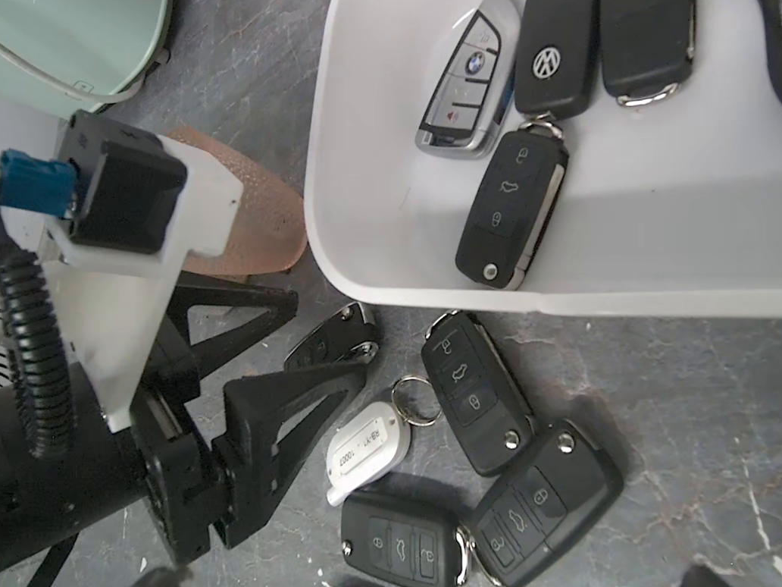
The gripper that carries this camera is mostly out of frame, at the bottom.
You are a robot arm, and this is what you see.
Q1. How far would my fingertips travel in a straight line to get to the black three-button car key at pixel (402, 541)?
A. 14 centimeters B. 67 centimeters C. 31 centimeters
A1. A

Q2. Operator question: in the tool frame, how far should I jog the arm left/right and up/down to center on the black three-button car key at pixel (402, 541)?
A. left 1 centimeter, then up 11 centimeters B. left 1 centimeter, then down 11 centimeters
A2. B

